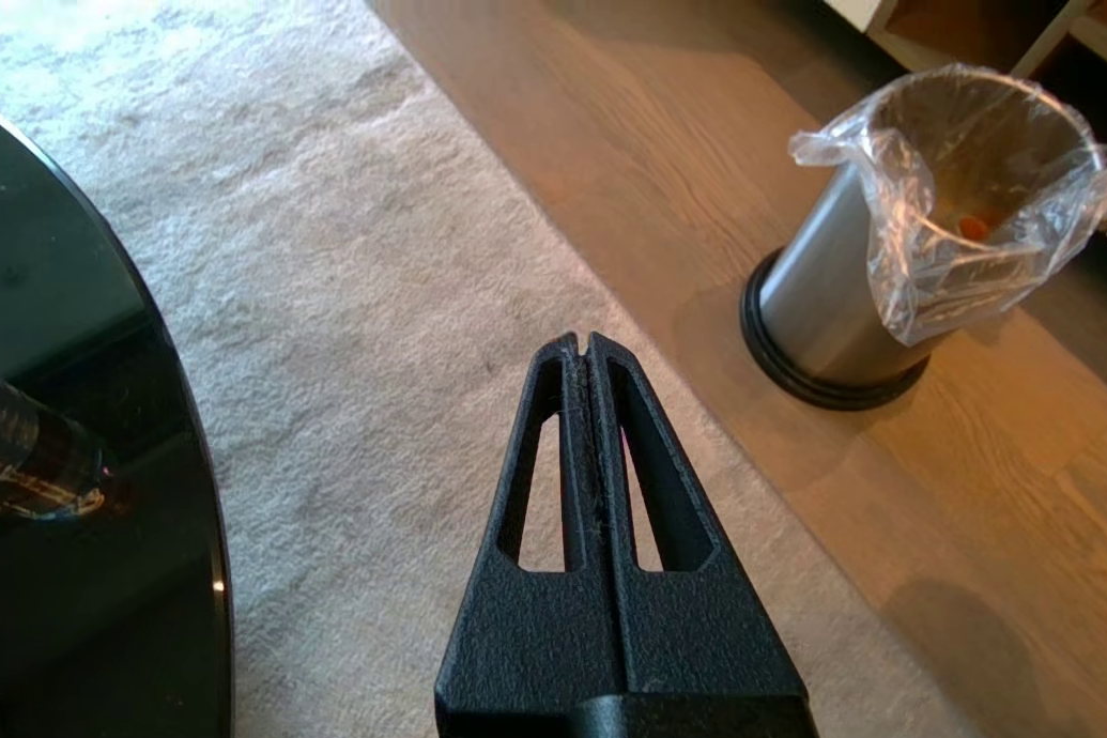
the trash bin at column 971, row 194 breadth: 21.5 cm.
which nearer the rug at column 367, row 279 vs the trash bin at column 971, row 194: The trash bin.
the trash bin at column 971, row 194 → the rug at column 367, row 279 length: 67.2 cm.
